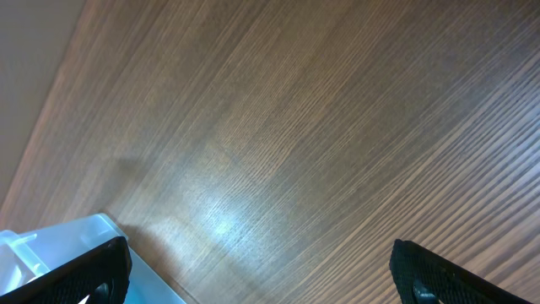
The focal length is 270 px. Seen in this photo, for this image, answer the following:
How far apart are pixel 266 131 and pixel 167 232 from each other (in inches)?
8.77

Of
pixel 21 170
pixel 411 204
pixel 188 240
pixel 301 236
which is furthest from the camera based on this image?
pixel 21 170

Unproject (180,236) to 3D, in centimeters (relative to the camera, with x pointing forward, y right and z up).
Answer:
(40.9, -13.0, -12.7)

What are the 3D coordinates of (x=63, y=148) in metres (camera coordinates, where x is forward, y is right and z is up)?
(0.461, -0.347, 0.005)

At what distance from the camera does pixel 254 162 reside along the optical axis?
35.8 cm

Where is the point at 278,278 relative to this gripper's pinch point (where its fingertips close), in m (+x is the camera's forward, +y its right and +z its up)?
(0.274, 0.014, -0.137)

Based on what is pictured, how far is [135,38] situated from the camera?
390mm

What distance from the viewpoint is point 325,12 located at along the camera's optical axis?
12.16 inches

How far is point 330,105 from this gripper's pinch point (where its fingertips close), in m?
0.25

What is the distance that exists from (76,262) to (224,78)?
1.016 feet

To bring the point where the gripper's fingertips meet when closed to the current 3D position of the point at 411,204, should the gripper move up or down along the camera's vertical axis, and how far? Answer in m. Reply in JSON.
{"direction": "down", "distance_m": 0.026}

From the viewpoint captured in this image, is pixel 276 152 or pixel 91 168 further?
pixel 91 168

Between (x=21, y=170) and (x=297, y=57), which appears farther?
(x=21, y=170)

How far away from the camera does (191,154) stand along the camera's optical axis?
38.6 centimetres

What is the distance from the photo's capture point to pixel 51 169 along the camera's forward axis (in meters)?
0.48

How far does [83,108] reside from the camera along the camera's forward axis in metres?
0.44

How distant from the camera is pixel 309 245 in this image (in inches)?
13.76

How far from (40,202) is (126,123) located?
0.831ft

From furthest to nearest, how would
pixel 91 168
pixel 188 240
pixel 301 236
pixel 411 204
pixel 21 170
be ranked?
pixel 21 170, pixel 91 168, pixel 188 240, pixel 301 236, pixel 411 204

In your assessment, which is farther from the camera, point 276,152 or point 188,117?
point 188,117

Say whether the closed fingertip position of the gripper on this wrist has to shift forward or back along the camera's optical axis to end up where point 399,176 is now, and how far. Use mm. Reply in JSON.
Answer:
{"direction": "forward", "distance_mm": 212}

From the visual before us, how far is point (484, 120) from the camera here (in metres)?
0.28

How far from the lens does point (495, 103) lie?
27.2 cm

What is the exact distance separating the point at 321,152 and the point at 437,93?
13.7cm

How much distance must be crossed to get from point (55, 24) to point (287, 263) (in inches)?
20.13

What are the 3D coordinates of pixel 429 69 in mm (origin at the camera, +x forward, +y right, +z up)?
(285, 170, 85)

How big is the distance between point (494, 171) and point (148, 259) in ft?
1.56
